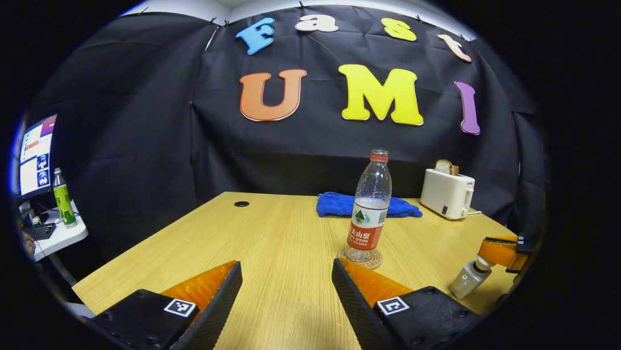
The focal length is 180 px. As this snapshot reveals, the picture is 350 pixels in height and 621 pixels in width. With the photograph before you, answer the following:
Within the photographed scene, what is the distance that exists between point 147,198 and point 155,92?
20.08 inches

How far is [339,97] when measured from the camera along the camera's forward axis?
2.057 ft

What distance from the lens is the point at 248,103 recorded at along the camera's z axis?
654 mm

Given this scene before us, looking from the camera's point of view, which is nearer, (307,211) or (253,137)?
(307,211)

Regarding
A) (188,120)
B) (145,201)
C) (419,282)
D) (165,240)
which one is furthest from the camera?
(188,120)

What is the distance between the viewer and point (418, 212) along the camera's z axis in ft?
1.572

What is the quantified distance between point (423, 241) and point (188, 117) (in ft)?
3.205

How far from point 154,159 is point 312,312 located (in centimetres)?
75.7

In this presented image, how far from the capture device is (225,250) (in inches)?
11.06

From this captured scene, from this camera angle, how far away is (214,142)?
2.215ft

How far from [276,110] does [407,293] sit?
706mm

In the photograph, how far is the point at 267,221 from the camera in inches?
17.09

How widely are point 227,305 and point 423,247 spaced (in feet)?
1.261

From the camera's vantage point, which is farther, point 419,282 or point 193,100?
point 193,100

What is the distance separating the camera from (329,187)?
67.2 centimetres

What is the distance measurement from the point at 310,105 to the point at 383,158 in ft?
1.559

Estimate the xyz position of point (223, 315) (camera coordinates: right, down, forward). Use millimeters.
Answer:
(-50, 96, 67)

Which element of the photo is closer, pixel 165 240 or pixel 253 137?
pixel 165 240

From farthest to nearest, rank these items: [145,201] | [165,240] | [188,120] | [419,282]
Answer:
1. [188,120]
2. [145,201]
3. [165,240]
4. [419,282]

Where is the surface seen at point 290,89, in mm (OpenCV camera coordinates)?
(-69, -389, 642)

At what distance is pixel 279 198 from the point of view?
2.061 ft

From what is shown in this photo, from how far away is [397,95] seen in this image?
1.974 feet

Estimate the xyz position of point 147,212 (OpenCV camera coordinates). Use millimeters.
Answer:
(-634, 150, 475)
